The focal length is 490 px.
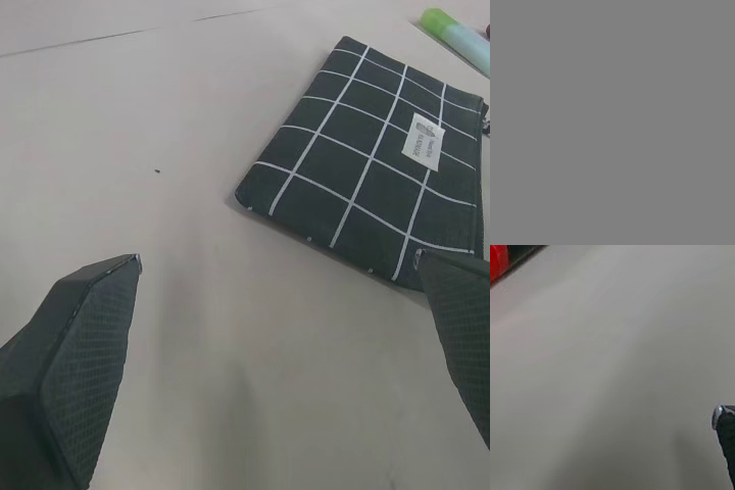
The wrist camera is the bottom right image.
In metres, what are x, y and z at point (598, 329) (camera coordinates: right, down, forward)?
(-0.005, -0.012, 0.150)

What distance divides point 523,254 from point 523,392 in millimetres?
46

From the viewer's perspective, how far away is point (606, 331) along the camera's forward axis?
0.150 m

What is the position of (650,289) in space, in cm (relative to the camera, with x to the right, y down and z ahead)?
(1.2, -2.5, 16.0)

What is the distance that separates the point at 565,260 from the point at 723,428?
81mm

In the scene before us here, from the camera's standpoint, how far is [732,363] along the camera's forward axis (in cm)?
15.2

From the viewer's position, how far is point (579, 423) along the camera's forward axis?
134mm

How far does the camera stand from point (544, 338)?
14.5cm

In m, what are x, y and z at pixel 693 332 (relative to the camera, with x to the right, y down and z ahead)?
(0.024, -0.010, 0.155)

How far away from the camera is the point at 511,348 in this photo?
5.55 inches

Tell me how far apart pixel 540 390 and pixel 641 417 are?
0.029 metres

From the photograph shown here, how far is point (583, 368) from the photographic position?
14.3 cm

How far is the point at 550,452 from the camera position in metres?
0.128

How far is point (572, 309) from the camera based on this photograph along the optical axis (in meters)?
0.151

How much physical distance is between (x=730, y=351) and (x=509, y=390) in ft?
0.219

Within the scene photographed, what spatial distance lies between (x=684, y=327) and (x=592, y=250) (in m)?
0.039

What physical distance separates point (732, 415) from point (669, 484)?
36 millimetres

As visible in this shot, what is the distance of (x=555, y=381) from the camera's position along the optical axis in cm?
13.9
